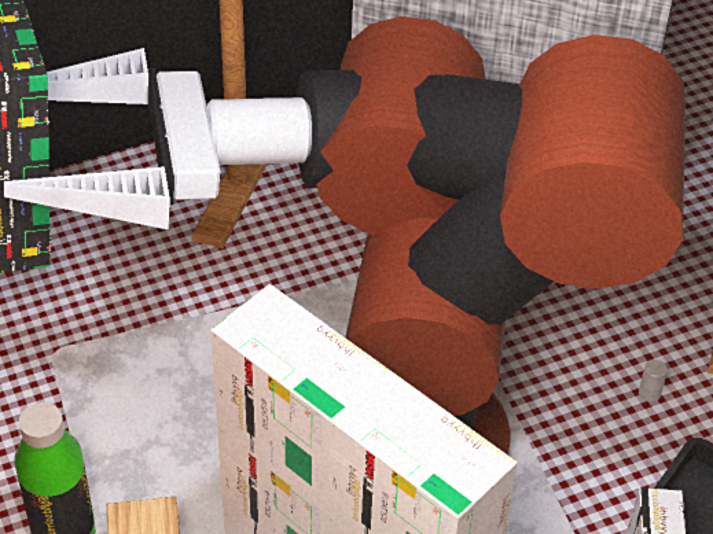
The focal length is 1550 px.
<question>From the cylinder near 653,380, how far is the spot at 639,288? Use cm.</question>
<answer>Approximately 12.7 centimetres</answer>
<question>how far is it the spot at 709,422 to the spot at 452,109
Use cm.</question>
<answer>Approximately 40.1 centimetres</answer>
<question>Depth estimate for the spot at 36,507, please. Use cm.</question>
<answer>Approximately 111.2 centimetres</answer>
